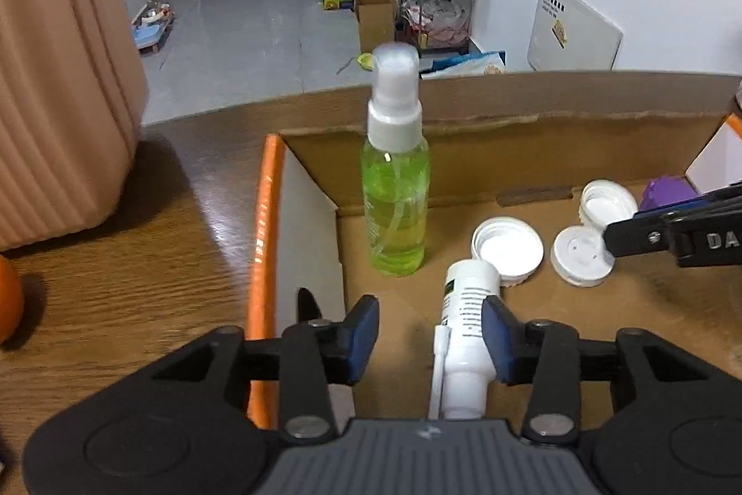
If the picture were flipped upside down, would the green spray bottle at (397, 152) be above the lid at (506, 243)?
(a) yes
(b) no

b

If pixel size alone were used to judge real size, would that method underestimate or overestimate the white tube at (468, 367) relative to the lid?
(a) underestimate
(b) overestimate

b

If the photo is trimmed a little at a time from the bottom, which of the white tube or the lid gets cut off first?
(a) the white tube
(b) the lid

a

